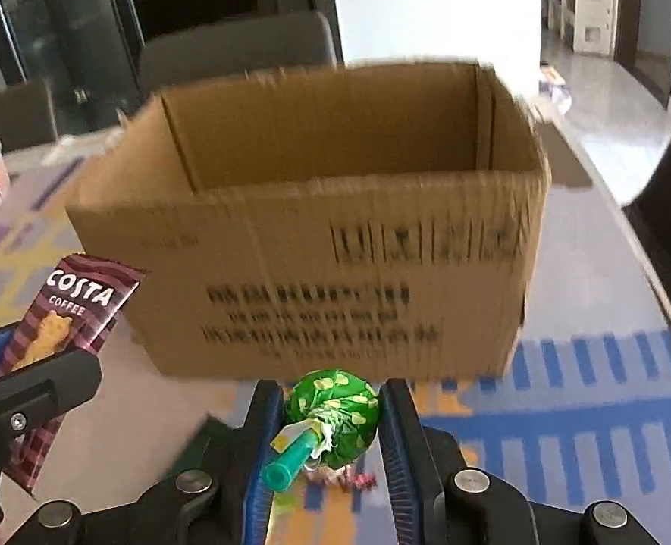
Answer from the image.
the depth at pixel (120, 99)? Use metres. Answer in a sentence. The distance between the lens and pixel (120, 99) is 1.638 metres.
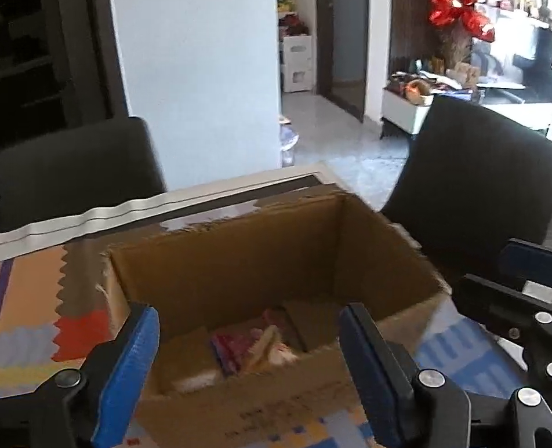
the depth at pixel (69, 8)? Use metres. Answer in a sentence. The distance between the lens and pixel (69, 8) is 1.028 metres.
